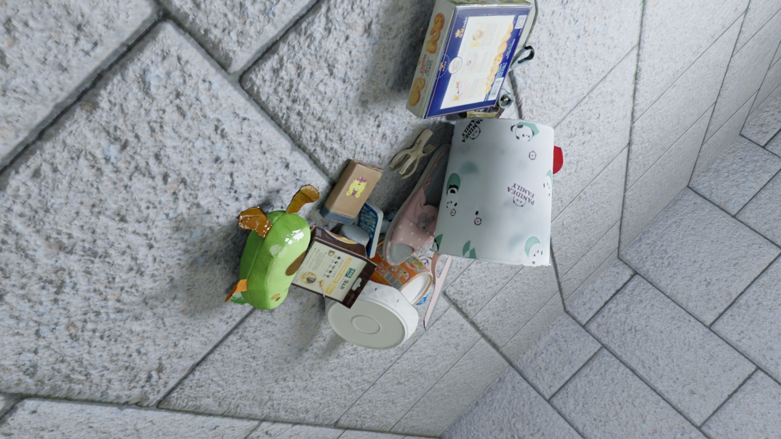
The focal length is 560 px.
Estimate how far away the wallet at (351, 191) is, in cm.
98.8
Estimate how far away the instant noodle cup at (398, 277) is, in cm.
122.4
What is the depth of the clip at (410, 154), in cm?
103.8
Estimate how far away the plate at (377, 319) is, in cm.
117.6
